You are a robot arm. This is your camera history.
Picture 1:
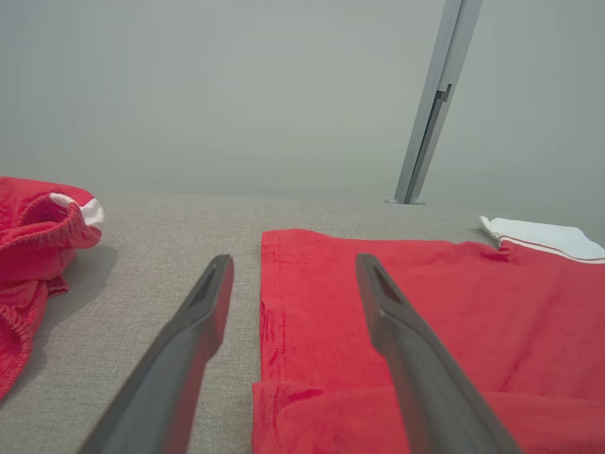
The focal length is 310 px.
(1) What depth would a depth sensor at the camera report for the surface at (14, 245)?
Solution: It's about 18.4 centimeters away.
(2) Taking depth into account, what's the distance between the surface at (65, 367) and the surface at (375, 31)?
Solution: Somewhere around 66.3 centimeters.
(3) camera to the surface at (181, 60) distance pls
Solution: About 58.8 centimeters.
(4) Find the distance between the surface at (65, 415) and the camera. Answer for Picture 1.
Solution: Estimated at 17.0 centimeters.
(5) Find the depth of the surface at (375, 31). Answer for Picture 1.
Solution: It's 57.9 centimeters away.
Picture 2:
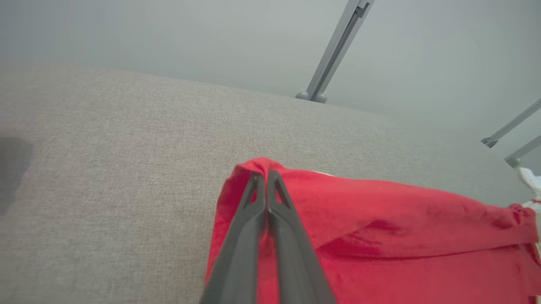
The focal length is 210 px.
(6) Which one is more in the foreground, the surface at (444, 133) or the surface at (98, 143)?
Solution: The closer one is the surface at (98, 143).
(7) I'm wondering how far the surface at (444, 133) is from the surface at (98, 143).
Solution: Around 63.1 centimeters.
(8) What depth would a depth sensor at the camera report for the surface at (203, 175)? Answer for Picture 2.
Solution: I'd estimate 18.7 centimeters.
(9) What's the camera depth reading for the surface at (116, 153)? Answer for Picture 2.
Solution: It's about 17.8 centimeters away.
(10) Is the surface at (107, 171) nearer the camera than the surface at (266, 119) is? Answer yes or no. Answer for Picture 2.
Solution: Yes
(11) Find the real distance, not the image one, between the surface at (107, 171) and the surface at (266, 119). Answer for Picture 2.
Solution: It comes to 18.2 centimeters.
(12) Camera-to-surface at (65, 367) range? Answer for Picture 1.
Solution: That's 19.4 centimeters.
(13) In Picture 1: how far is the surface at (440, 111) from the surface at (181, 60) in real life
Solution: It comes to 53.4 centimeters.
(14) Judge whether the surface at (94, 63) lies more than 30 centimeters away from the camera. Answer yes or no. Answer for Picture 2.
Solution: Yes
